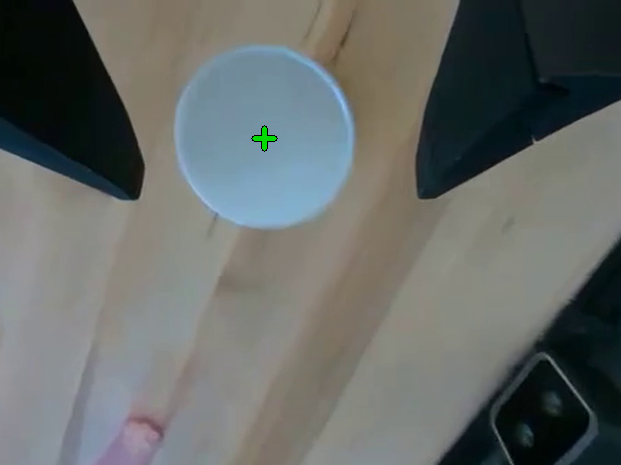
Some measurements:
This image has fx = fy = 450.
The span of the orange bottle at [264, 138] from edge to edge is 43 millimetres.
